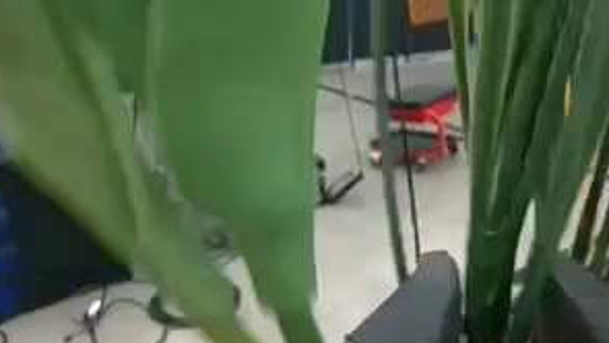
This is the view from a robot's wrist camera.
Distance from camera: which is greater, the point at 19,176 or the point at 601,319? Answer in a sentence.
That's the point at 19,176.
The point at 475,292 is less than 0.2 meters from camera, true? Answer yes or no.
yes
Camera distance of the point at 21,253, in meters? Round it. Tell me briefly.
Maybe 2.3 meters.
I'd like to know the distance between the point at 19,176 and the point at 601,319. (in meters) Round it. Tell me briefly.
Around 2.3 meters, point to point.
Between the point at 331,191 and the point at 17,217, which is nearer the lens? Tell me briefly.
The point at 17,217, by the look of it.
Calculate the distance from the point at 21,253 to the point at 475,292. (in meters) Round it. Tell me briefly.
Roughly 2.3 meters in a straight line.
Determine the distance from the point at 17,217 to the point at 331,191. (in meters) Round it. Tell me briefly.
~1.3 meters
